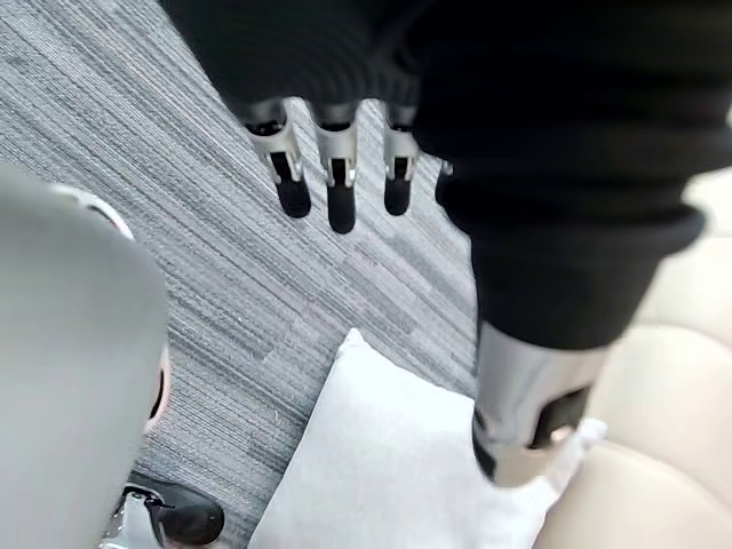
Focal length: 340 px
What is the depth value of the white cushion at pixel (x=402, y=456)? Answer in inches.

16.8 inches

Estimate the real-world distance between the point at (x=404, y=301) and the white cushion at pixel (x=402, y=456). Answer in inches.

12.5 inches

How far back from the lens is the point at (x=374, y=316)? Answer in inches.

25.8 inches

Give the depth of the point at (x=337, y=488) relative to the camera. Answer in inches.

17.4 inches

